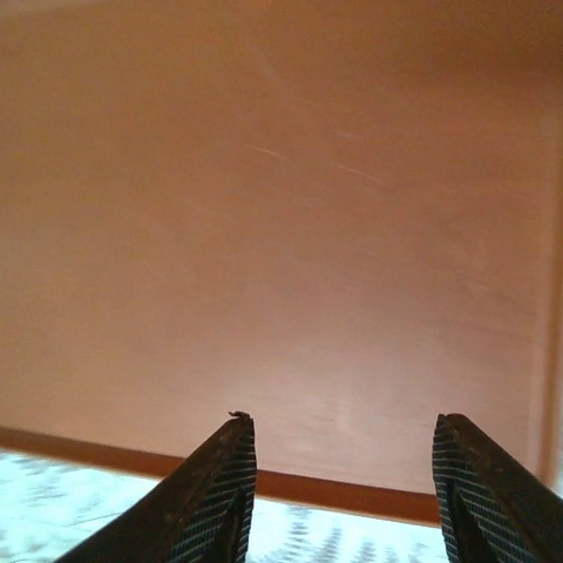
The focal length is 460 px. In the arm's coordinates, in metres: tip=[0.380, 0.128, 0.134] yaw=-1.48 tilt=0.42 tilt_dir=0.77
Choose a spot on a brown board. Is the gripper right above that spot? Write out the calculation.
Brown board: pixel (285, 211)
Going straight down, the gripper lands at: (415, 318)
Error right in the image ≈ -0.062 m
Error up in the image ≈ 0.051 m
Image right, in the arm's axes = (cos(yaw), sin(yaw)) = (cos(-1.48), sin(-1.48)) = (0.091, -0.996)
Image up, in the arm's axes = (-sin(yaw), cos(yaw)) = (0.996, 0.091)
Move = error right * image right + error up * image up = -0.062 * (0.091, -0.996) + 0.051 * (0.996, 0.091) = (0.045, 0.066) m
Goal = tip + move = (0.380, 0.128) + (0.045, 0.066) = (0.425, 0.194) m
Length of the move = sqrt(0.045^2 + 0.066^2) = 0.080 m
Lined up (within 0.02 m)? 0.080 >= 0.02, so no
